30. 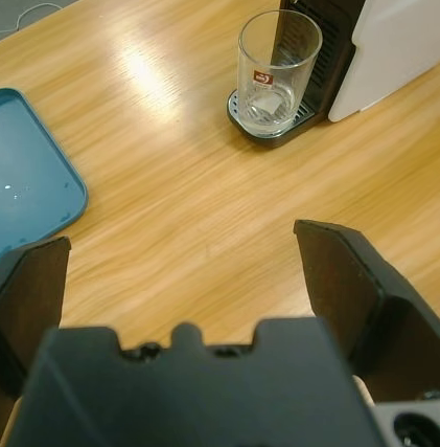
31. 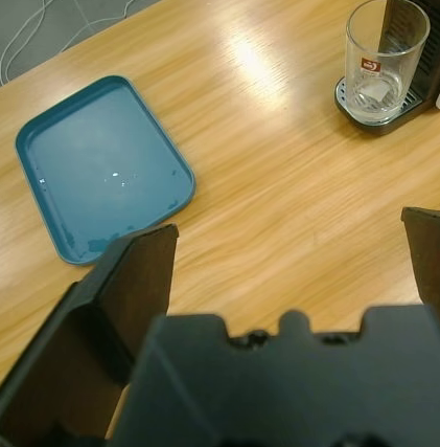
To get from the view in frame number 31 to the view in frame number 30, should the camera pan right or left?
right
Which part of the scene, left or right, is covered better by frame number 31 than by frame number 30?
left
